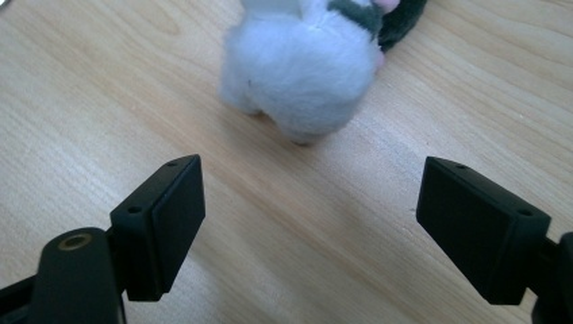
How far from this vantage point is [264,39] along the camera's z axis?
0.084m

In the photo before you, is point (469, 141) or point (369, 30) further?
point (469, 141)

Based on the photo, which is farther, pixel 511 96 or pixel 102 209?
pixel 511 96

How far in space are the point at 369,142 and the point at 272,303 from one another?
0.080 m

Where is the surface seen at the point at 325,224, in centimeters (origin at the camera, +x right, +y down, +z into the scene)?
(1.7, 2.7, 12.5)

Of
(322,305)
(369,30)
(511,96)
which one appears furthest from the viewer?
(511,96)

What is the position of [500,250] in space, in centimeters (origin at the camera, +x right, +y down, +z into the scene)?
(4.9, 2.0, 6.6)

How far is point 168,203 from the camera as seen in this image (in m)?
0.071

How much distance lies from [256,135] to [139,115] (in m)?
0.052

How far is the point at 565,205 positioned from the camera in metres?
0.133

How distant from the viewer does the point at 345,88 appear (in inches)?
3.49

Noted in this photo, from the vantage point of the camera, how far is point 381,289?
0.121m

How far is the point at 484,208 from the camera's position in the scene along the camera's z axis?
0.232 ft

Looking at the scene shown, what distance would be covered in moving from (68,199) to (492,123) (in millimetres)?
191

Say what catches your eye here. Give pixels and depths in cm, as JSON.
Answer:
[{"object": "plush toy", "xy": [304, 74], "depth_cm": 8.6}]

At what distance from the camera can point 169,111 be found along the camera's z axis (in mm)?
130

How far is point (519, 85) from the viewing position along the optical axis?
5.61 inches

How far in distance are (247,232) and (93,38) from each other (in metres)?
0.113
